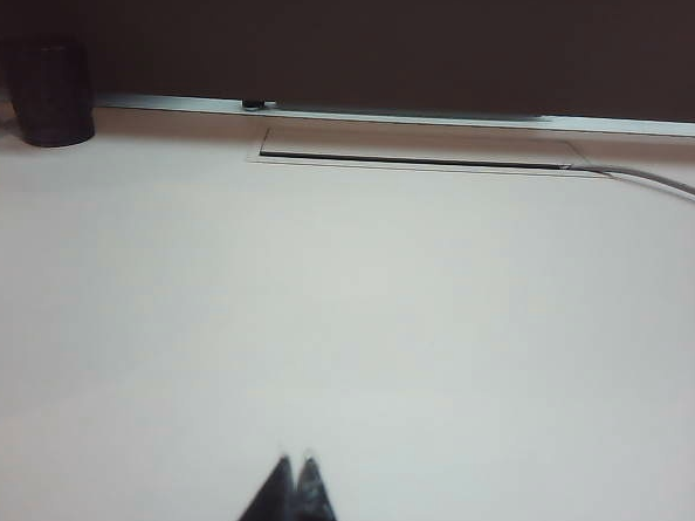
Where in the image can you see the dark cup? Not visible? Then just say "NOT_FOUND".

<49, 94>

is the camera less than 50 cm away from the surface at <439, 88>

No

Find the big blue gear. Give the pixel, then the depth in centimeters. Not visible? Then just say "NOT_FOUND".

NOT_FOUND

